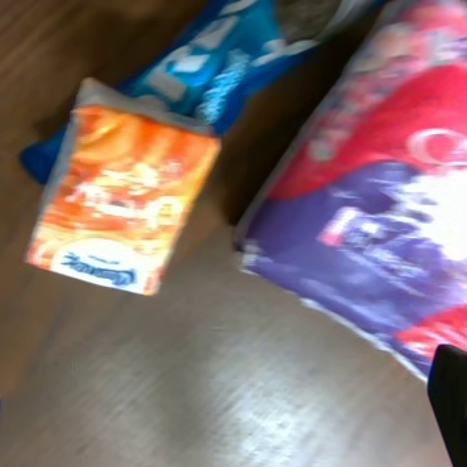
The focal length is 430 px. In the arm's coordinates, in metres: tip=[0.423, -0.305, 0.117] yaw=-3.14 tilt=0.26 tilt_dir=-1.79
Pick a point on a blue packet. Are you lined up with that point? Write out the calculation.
Blue packet: at (228, 57)
Where the gripper would land: (189, 261)
Offset right in the image ~ 0.014 m
Offset up in the image ~ 0.093 m
Image right, in the arm's axes = (cos(yaw), sin(yaw)) = (cos(-3.14), sin(-3.14)) = (-1.000, -0.002)
Image up, in the arm's axes = (-sin(yaw), cos(yaw)) = (0.002, -1.000)
Move = offset right * image right + offset up * image up = 0.014 * (-1.000, -0.002) + 0.093 * (0.002, -1.000) = (-0.014, -0.093) m
New position = tip + move = (0.423, -0.305) + (-0.014, -0.093) = (0.409, -0.398) m
Length of the move = sqrt((-0.014)**2 + (-0.093)**2) = 0.094 m
Lined up (within 0.02 m)? 0.094 >= 0.02, so no
